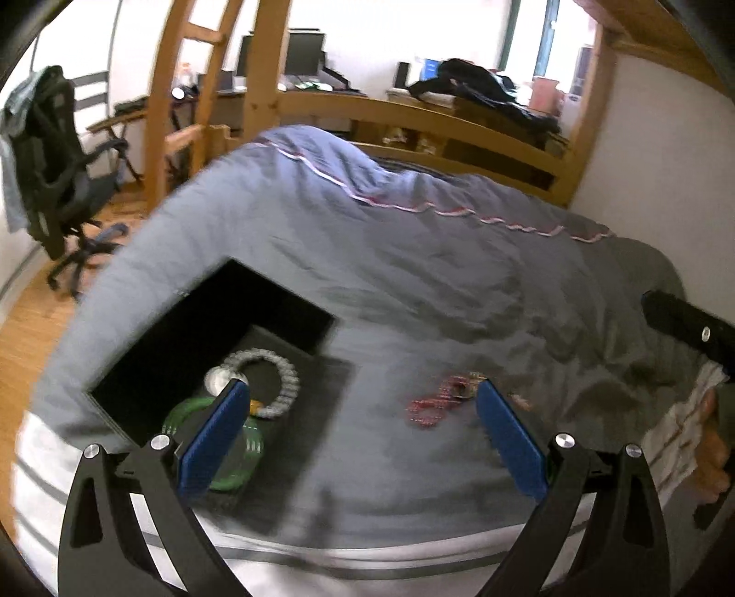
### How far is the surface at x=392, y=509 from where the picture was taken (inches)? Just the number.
6.6

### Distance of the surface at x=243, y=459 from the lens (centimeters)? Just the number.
17.7

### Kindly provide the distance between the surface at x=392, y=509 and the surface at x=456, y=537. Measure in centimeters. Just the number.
5.5

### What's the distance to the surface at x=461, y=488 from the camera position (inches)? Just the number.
7.3

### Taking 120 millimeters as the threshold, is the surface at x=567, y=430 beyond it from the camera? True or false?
True

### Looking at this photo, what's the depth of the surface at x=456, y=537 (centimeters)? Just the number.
14.7

